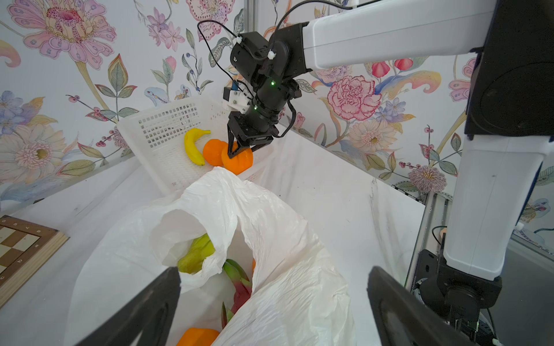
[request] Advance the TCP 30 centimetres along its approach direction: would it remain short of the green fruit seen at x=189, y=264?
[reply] nope
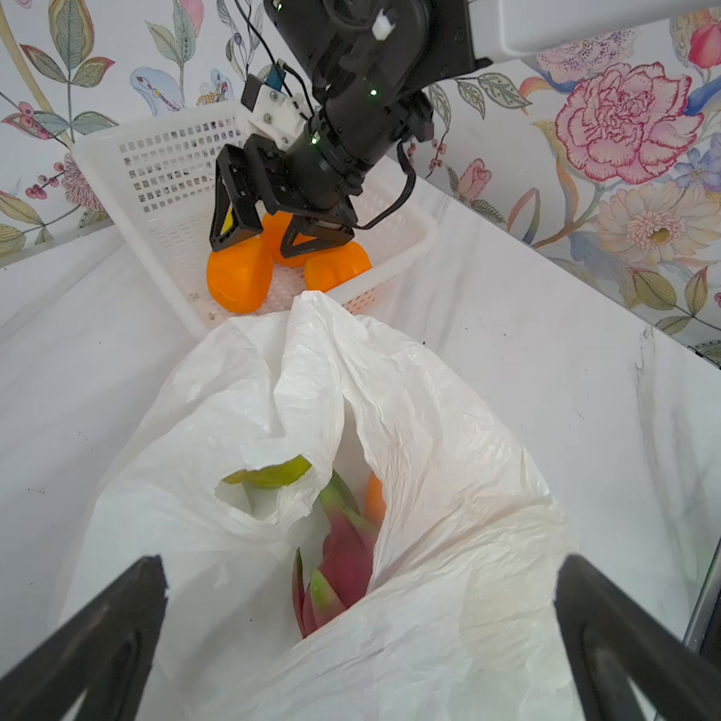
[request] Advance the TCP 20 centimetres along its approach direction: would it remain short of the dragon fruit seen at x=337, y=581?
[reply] nope
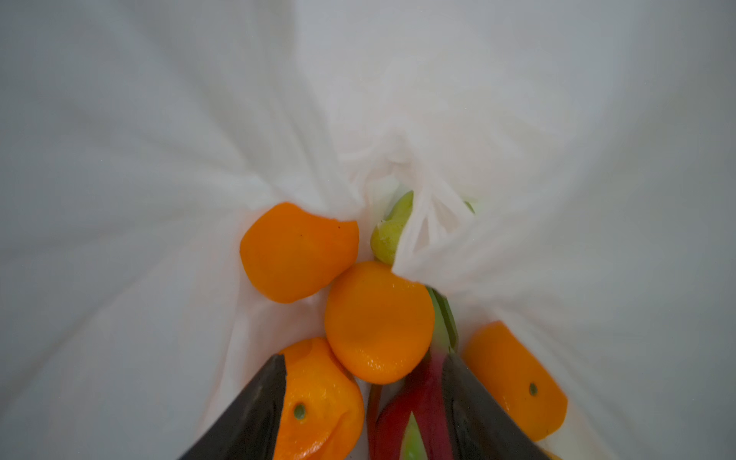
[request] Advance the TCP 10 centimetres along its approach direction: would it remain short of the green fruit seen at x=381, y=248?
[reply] nope
